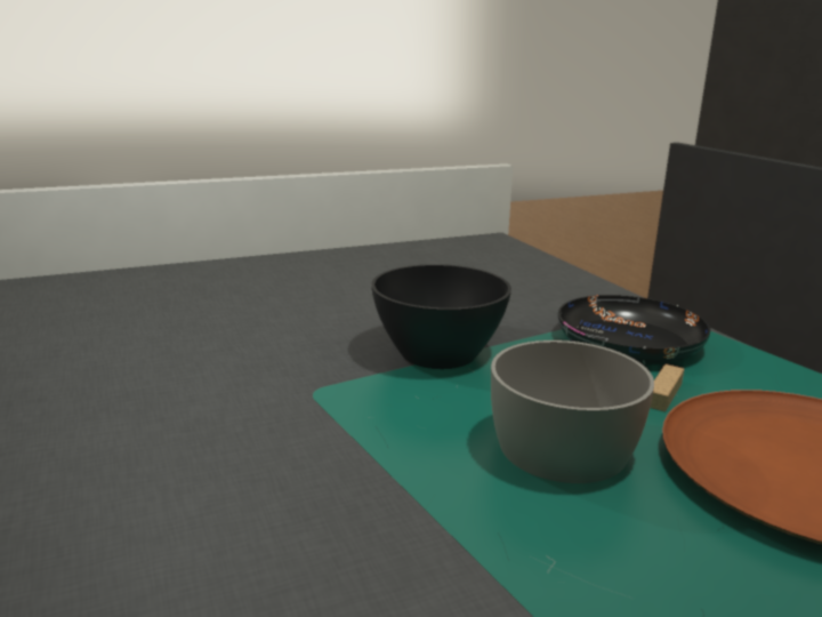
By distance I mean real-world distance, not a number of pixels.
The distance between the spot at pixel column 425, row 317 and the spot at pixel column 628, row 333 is 0.257 m.
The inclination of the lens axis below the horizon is 20 degrees.
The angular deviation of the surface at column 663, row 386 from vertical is 89 degrees.
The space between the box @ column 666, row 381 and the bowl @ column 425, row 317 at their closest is 0.142 m.
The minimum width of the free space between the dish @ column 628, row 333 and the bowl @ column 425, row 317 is 0.070 m.
